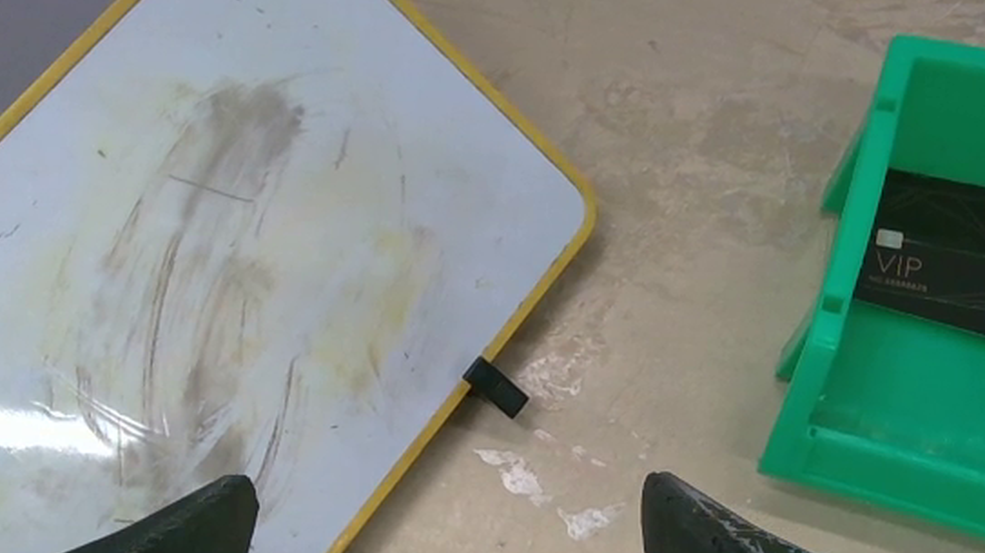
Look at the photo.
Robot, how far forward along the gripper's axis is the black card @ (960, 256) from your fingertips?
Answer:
Approx. 17.2 cm.
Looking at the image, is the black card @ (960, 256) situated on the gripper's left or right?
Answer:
Right.
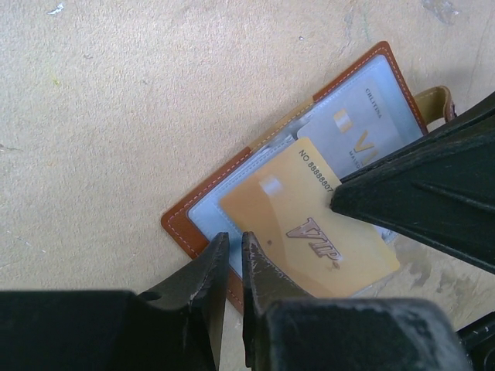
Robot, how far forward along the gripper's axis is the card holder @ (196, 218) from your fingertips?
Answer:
Approx. 0.7 cm.
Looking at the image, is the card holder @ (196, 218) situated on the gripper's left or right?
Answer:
Left.
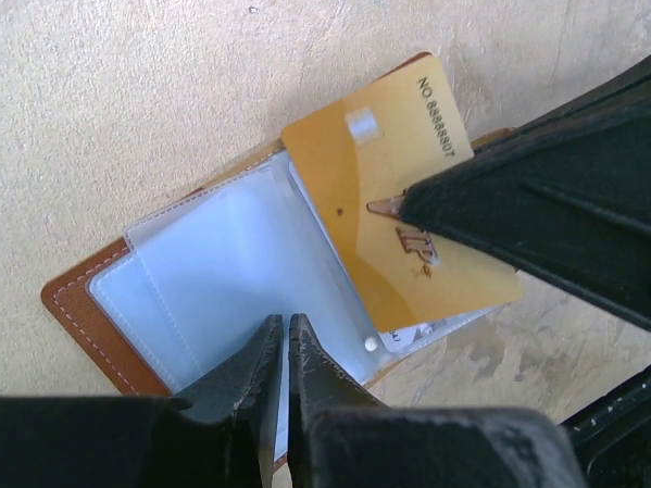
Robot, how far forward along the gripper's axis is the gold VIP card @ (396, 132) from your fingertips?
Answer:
Approx. 4.0 cm.
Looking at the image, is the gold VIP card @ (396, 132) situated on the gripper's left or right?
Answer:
Right.
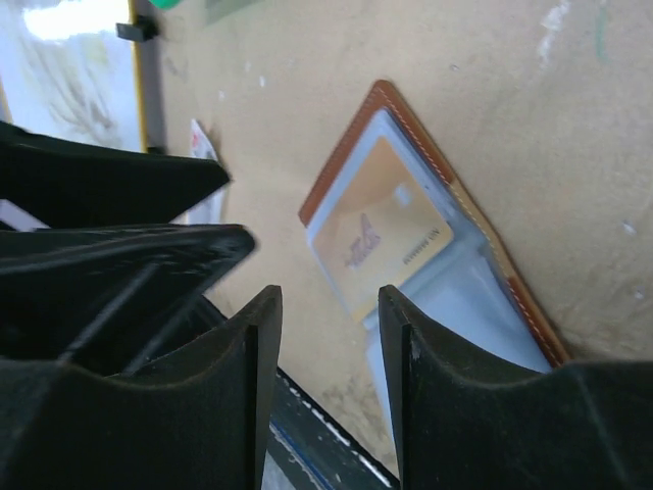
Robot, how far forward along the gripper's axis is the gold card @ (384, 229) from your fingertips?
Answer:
Approx. 3.9 cm.
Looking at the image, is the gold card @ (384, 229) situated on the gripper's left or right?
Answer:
Right.
